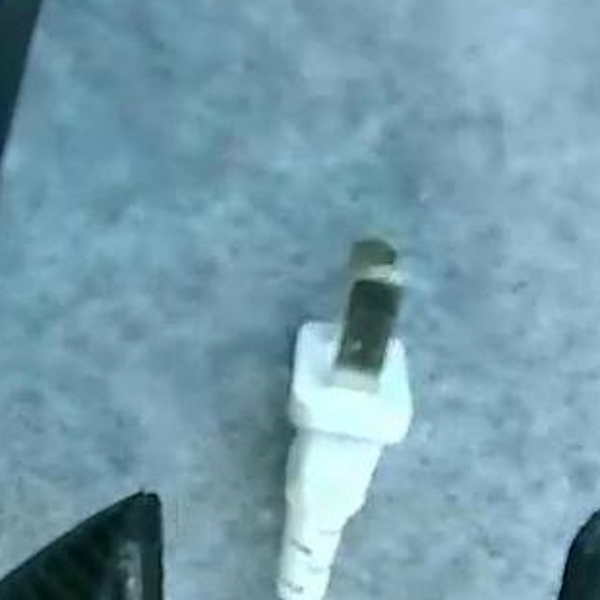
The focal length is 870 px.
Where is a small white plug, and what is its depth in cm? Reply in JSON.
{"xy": [351, 399], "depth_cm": 11.3}
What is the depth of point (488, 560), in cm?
13.8
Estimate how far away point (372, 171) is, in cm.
11.5
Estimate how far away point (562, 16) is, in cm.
11.0
